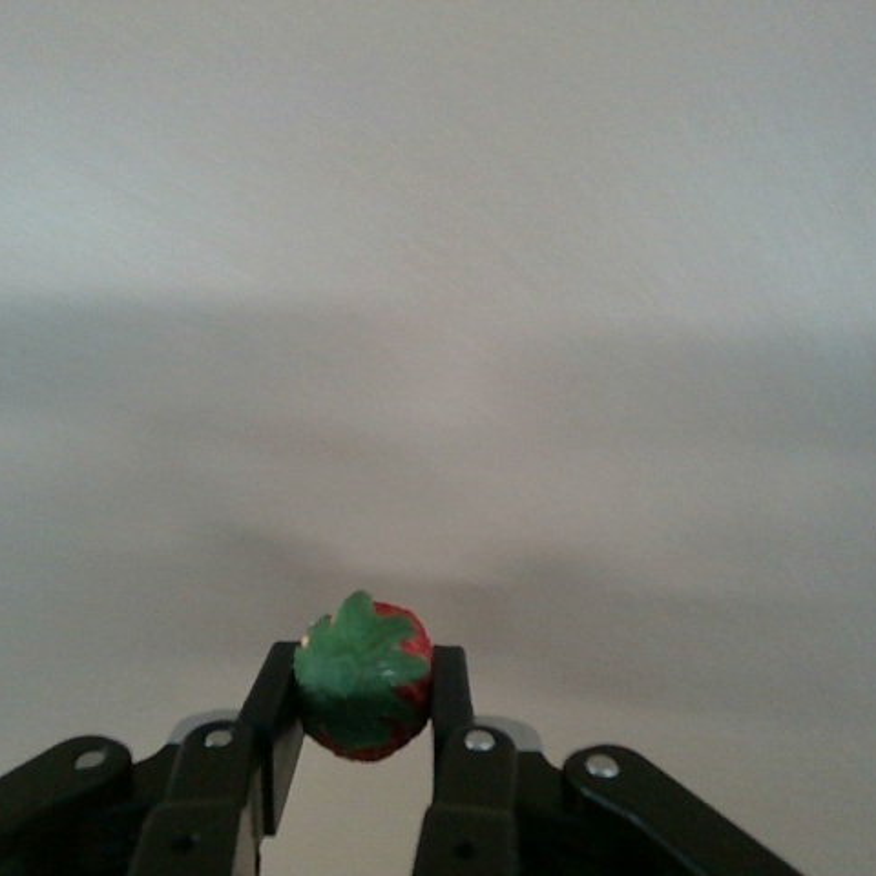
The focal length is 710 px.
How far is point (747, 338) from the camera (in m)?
0.190
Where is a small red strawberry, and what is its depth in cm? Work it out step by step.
Position in the image: (362, 657)
Endpoints: (363, 592), (363, 760)
Span in the image = 760 − 592 = 168 px
Real span ≈ 3.2 cm
Distance = focal length × real span / span in the image = 710 × 3.2 / 168 = 13.5 cm
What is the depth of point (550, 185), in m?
0.186
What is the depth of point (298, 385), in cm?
20.2
